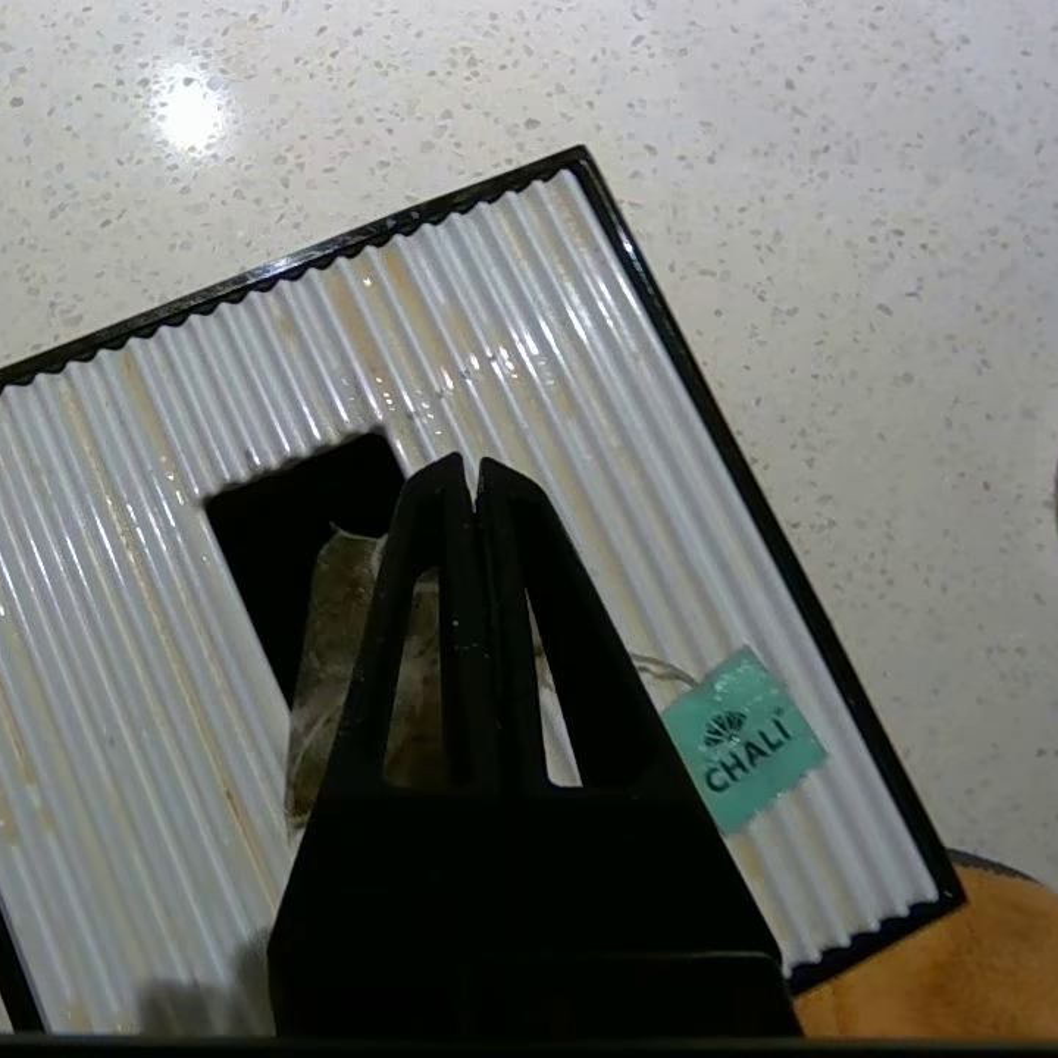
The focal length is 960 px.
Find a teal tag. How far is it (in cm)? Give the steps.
Pixel: (750, 747)
Edges: (694, 688), (779, 793)
Apparent size = sqrt((779 - 694)^2 + (793 - 688)^2) = 135 px
Actual size: about 1.9 cm
Distance = focal length * actual size / apparent size = 960 * 1.9 / 135 = 13.5 cm
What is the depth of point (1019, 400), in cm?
31.6
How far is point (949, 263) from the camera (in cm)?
32.2
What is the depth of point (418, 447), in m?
0.148
